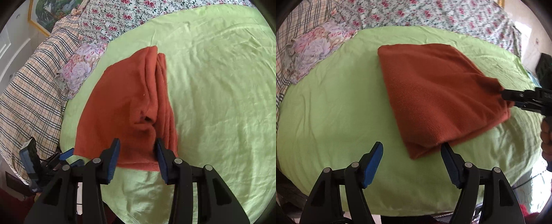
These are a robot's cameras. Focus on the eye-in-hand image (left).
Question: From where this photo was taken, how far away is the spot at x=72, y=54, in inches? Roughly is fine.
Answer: 23 in.

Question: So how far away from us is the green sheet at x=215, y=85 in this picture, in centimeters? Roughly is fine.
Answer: 13 cm.

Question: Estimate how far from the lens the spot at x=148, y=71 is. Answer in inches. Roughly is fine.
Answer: 7 in.

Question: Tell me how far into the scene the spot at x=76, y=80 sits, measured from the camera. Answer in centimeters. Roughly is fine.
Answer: 60 cm.

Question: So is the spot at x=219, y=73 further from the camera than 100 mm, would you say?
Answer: Yes.

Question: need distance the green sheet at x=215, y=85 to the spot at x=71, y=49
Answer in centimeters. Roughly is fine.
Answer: 87 cm.

